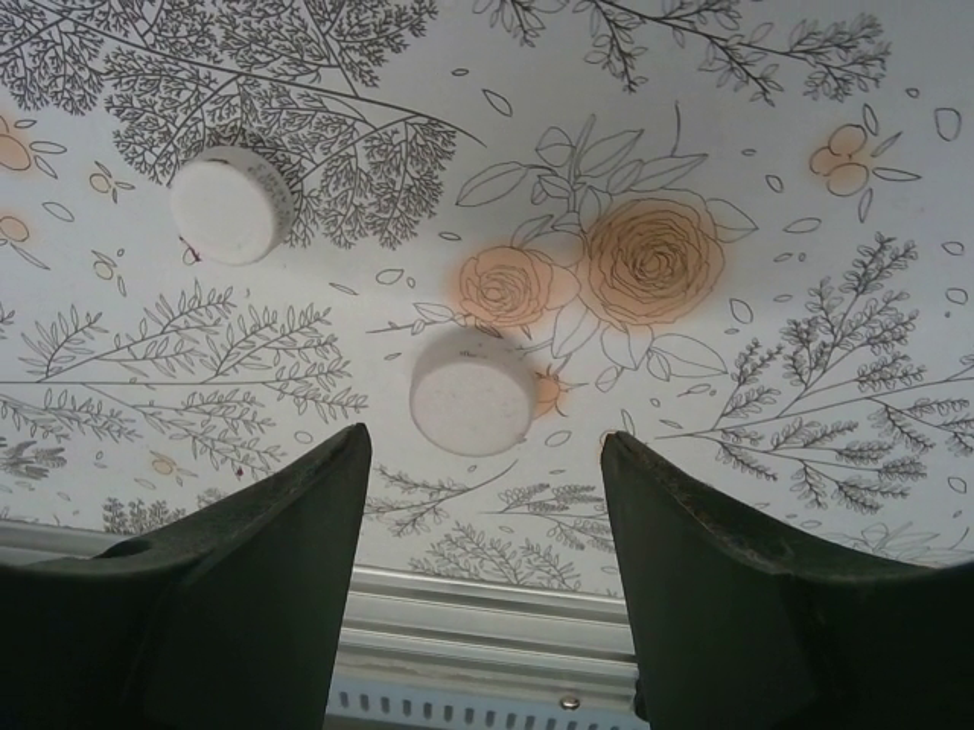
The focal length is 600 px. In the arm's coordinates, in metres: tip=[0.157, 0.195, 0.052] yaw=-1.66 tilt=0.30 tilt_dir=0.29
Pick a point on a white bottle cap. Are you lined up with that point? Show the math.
White bottle cap: at (475, 394)
Spot straight below the gripper: (497, 366)
Gap right in the image ≈ -0.007 m
Gap up in the image ≈ -0.010 m
Image right, in the arm's axes = (cos(yaw), sin(yaw)) = (cos(-1.66), sin(-1.66)) = (-0.089, -0.996)
Image up, in the arm's axes = (-sin(yaw), cos(yaw)) = (0.996, -0.089)
Move = gap right * image right + gap up * image up = -0.007 * (-0.089, -0.996) + (-0.010) * (0.996, -0.089) = (-0.009, 0.008) m
Target = tip + move = (0.157, 0.195) + (-0.009, 0.008) = (0.148, 0.203) m
Distance to move = sqrt((-0.009)^2 + 0.008^2) = 0.012 m
Lined up (within 0.02 m)? 0.012 < 0.02, so yes
